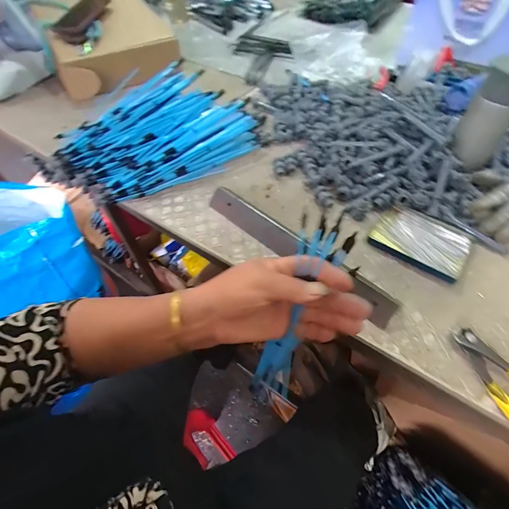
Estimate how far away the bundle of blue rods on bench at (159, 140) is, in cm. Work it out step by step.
Opposite edges: (31, 157), (257, 119)
Actual size ≈ 40.9 cm
Apparent size = sqrt((257 - 31)^2 + (157 - 119)^2) = 229 px
Focal length ≈ 290 px
Distance from the camera = focal length * actual size / apparent size = 290 * 40.9 / 229 = 51.8 cm
